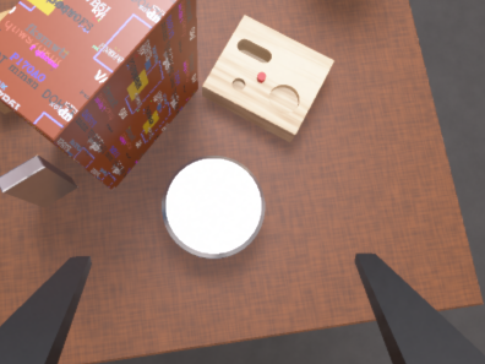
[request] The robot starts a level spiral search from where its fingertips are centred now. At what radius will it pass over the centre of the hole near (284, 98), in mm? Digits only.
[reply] 156
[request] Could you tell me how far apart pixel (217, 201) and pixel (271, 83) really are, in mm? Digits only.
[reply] 119
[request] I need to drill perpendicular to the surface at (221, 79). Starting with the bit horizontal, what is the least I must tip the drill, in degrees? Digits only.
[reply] 90
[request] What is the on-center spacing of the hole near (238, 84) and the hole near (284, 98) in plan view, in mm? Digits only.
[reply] 42
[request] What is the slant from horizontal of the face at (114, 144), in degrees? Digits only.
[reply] 90
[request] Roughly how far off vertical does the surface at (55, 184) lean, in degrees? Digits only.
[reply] 0
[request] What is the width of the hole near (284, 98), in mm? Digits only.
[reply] 27
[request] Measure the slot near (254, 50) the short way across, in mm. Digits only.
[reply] 14
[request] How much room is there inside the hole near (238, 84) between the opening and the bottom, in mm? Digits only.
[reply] 7
